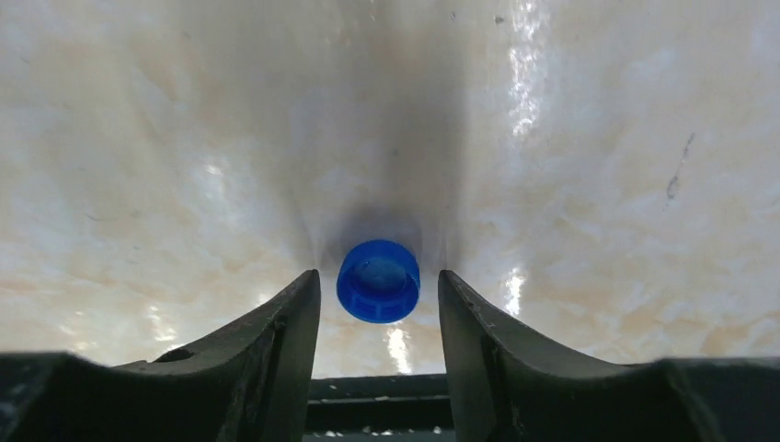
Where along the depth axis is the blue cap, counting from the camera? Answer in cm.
Estimated at 14.9 cm.

